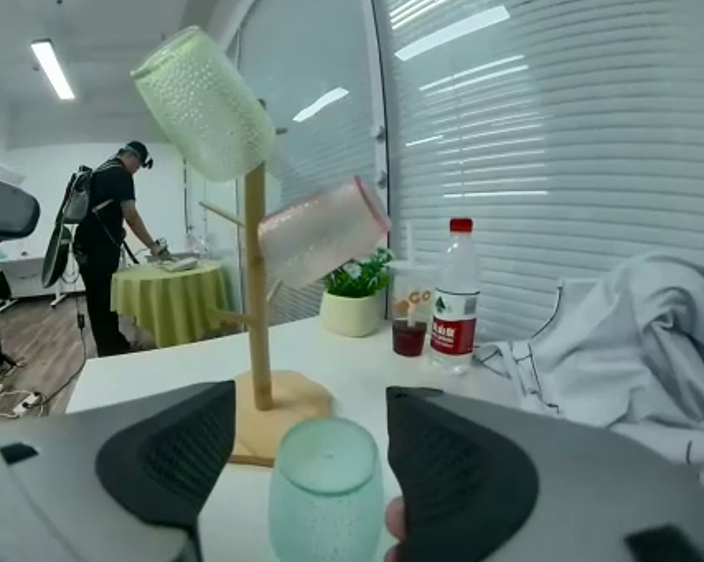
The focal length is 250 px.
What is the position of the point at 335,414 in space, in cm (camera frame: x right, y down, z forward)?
(-1.6, 16.0, 28.1)

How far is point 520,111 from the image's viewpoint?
33.0cm

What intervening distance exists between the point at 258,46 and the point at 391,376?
1550 millimetres

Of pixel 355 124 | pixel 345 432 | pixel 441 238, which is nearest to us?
pixel 345 432

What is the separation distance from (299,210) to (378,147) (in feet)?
1.395

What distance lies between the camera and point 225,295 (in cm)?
163.4

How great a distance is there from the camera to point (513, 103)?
33.2 centimetres

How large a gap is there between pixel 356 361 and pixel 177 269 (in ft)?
4.993

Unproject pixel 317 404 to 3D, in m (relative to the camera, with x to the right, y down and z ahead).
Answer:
(-0.036, 0.143, 0.272)

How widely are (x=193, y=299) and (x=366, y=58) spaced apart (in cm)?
153.5

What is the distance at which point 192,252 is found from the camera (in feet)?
6.861

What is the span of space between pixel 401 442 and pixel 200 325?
1.694m

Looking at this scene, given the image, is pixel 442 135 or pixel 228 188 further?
pixel 228 188

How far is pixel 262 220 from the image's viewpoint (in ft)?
0.696

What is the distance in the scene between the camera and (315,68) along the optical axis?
64.1 cm

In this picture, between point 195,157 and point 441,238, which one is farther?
point 441,238

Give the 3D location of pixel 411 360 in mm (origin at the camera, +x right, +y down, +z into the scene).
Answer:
(101, 132, 413)

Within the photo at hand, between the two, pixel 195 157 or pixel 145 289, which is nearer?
pixel 195 157

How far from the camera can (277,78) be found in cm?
81.2

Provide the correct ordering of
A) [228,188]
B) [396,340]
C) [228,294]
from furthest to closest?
[228,294] > [228,188] > [396,340]

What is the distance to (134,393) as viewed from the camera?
24.5 centimetres

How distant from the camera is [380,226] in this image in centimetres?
18.8

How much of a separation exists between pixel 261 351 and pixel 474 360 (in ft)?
1.115
